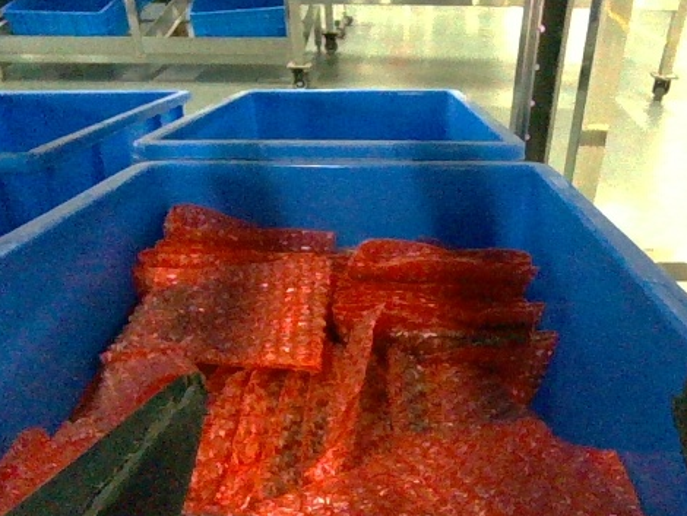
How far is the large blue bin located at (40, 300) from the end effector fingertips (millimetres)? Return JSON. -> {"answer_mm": 307}
